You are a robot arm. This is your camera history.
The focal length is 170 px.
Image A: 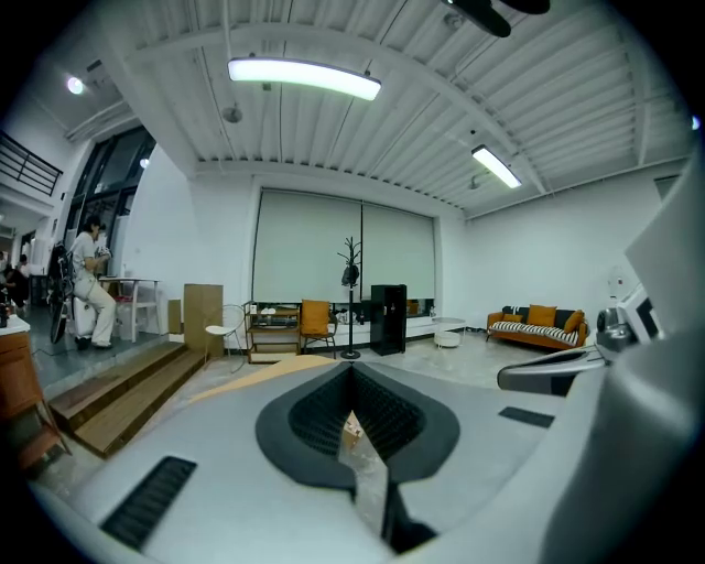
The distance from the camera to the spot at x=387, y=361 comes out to 2.16 m.
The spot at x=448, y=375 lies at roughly 1.63 m from the camera.
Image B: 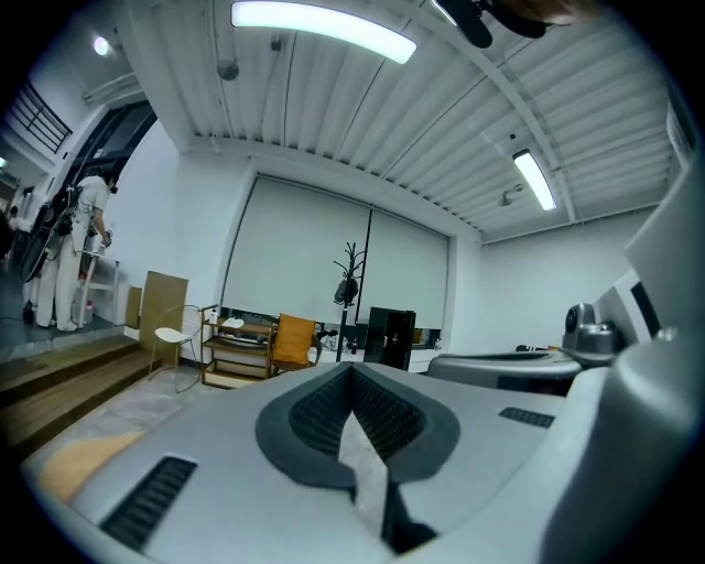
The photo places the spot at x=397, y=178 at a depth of 2.19 m.
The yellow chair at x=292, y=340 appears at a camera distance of 1.63 m.
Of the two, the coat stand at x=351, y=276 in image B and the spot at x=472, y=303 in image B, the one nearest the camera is the coat stand at x=351, y=276 in image B.
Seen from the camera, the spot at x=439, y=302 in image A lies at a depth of 3.26 m.
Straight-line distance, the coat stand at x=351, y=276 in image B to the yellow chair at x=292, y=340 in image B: 0.93 m.
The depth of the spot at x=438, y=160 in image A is 2.04 m.
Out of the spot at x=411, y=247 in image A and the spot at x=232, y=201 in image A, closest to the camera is the spot at x=232, y=201 in image A.
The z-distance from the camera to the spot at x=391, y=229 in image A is 3.10 m.
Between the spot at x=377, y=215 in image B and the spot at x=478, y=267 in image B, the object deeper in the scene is the spot at x=478, y=267 in image B.
